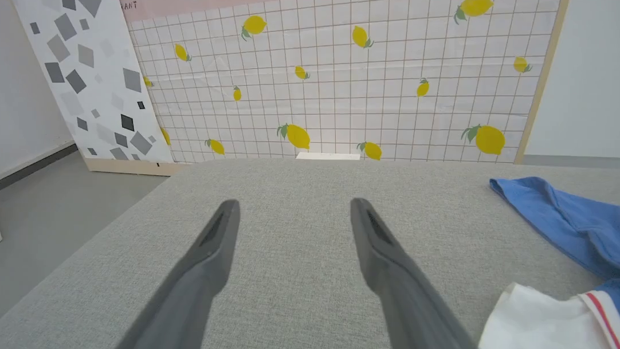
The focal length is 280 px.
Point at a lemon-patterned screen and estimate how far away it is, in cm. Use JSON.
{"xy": [347, 78], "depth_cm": 83.5}
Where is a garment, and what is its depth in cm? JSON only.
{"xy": [576, 232], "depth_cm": 23.4}
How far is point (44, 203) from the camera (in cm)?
123.7
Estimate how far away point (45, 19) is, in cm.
101.1
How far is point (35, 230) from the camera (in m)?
1.056
